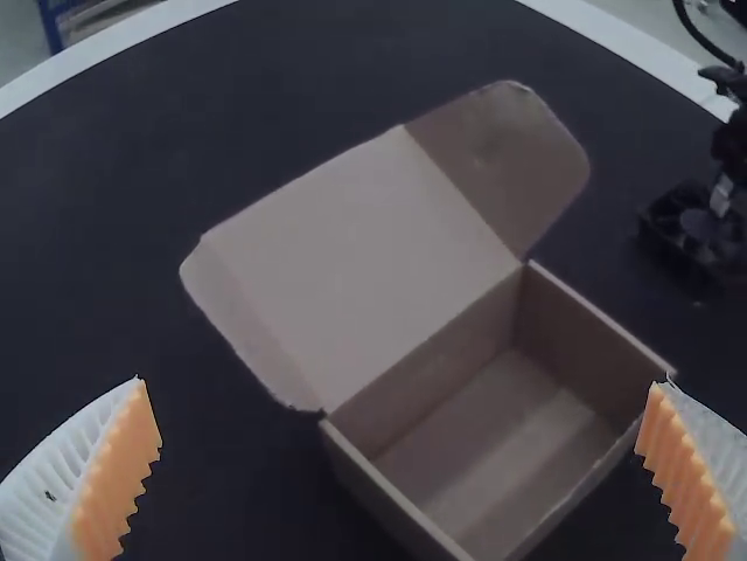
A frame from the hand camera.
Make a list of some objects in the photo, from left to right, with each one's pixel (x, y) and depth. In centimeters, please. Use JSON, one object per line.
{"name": "open cardboard box", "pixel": [469, 396], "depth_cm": 44.8}
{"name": "black cooling fan", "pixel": [679, 226], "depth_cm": 51.2}

